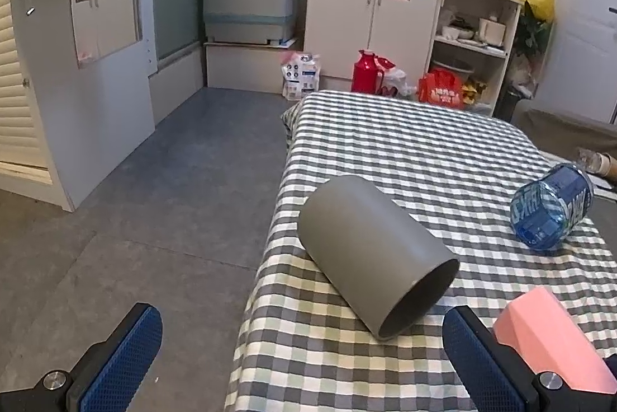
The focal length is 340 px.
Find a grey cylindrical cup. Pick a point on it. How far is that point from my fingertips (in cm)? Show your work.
Where the fingertips would meet: at (300, 299), depth ≈ 13.1 cm
Grey cylindrical cup: at (380, 260), depth ≈ 19.1 cm
Ahead = object depth - fingertip depth = 19.1 - 13.1 = 6.0 cm
Right of the fingertips ≈ 4.5 cm
Down from the fingertips ≈ -0.6 cm
Distance = √(ahead² + right² + down²) = √(6.0² + 4.5² + (-0.6)²) = 7.5 cm
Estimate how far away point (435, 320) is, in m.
0.229
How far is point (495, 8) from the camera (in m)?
1.575
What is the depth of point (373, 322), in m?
0.190
